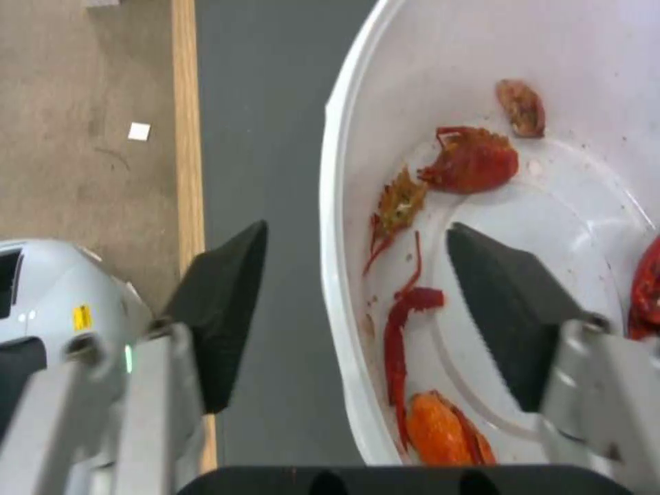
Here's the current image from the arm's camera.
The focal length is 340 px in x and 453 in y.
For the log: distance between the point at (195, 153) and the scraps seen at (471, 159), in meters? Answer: approx. 0.173 m
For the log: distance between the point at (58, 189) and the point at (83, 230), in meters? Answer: approx. 0.146 m
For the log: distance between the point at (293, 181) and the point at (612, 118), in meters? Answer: approx. 0.192 m
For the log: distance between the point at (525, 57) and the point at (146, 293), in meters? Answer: approx. 1.049 m
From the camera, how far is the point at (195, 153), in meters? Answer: approx. 0.217 m
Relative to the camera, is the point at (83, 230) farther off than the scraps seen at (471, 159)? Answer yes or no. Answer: yes
